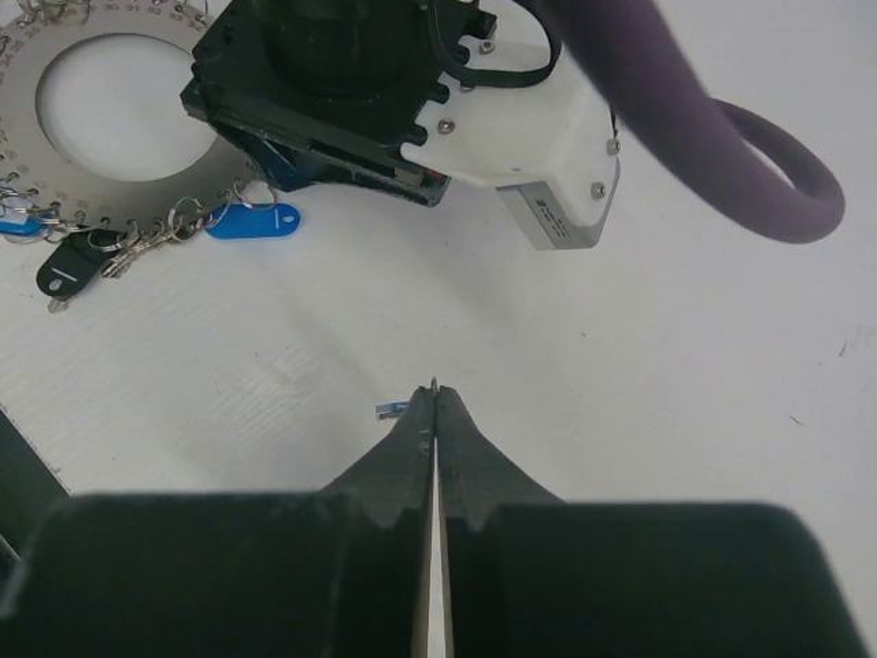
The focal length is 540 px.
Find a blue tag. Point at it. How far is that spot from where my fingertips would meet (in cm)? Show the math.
Where the fingertips would meet: at (435, 399), depth ≈ 14.9 cm
Blue tag: at (241, 222), depth ≈ 27.8 cm
Ahead = object depth − fingertip depth = 27.8 − 14.9 = 12.9 cm
Right of the fingertips ≈ -10.2 cm
Down from the fingertips ≈ -7.7 cm
Total distance = √(ahead² + right² + down²) = √(12.9² + (-10.2)² + (-7.7)²) = 18.2 cm
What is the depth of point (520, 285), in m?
0.31
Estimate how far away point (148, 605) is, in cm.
3.0
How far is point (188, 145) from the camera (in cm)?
28.1
